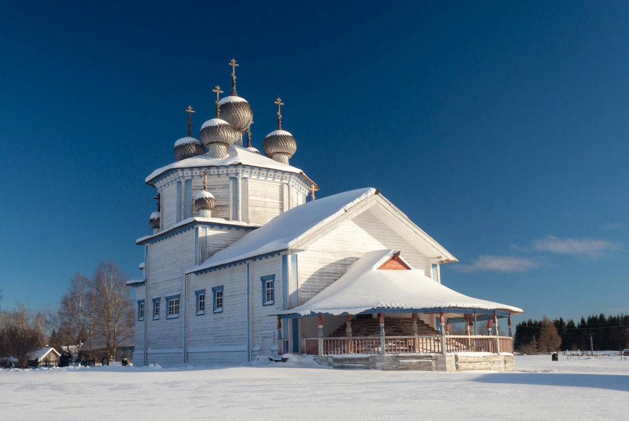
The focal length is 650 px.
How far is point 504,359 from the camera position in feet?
71.9

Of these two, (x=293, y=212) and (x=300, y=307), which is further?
(x=293, y=212)

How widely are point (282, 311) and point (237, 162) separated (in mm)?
10359

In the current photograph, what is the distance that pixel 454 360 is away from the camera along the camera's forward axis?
20516 millimetres

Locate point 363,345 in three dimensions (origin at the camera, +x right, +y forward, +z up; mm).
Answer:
(1637, 21781, -4474)

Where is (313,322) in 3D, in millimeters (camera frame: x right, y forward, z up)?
(-41, 24234, -4150)

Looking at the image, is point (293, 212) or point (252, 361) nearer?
point (252, 361)

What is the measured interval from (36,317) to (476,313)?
63130mm

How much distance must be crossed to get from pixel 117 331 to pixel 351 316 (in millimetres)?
27297

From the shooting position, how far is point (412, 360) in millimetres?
20328

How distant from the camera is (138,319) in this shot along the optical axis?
112 ft

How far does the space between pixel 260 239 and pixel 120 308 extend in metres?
24.2

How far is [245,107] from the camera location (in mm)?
35844

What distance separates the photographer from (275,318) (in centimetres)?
2417

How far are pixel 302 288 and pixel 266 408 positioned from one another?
1365 centimetres

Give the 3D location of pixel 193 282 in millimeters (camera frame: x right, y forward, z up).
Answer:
(-5439, 29344, -3246)

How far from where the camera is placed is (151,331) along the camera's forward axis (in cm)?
3200

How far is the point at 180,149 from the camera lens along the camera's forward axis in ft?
114

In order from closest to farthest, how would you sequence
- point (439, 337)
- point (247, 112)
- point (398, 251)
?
point (439, 337)
point (398, 251)
point (247, 112)

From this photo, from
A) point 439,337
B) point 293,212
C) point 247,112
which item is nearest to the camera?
point 439,337

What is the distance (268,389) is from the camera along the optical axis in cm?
1323

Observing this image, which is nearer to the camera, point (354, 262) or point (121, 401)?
point (121, 401)

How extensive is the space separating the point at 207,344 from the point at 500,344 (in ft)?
39.5
